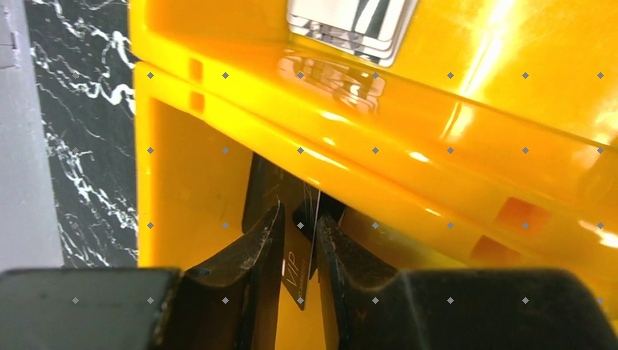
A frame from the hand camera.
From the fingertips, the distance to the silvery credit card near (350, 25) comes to 8.7 cm.
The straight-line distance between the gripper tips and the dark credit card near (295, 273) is 3.0 cm.
